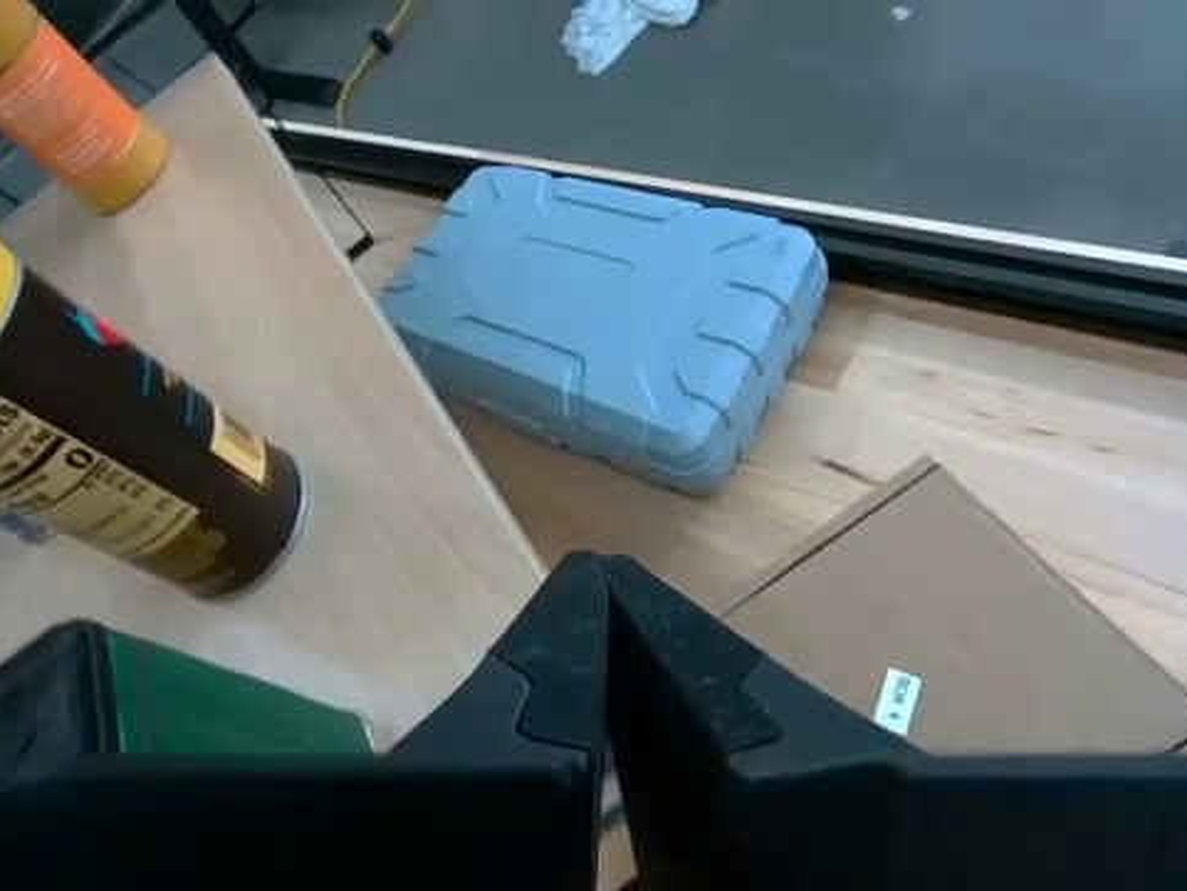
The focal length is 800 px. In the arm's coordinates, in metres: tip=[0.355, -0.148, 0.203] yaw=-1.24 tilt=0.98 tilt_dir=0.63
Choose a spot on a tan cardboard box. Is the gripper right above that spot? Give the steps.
Tan cardboard box: at (911, 607)
Where the gripper would land: (804, 804)
Offset right in the picture ≈ 0.046 m
Offset up in the picture ≈ 0.047 m
Picture right, in the arm's axes = (cos(yaw), sin(yaw)) = (cos(-1.24), sin(-1.24)) = (0.325, -0.946)
Picture up, in the arm's axes = (-sin(yaw), cos(yaw)) = (0.946, 0.325)
Move = offset right × picture right + offset up × picture up = 0.046 × (0.325, -0.946) + 0.047 × (0.946, 0.325) = (0.059, -0.028) m
Goal = tip + move = (0.355, -0.148) + (0.059, -0.028) = (0.414, -0.176) m
Distance to move = √(0.059² + (-0.028)²) = 0.065 m
Lined up (within 0.02 m)? 0.065 ≥ 0.02, so no
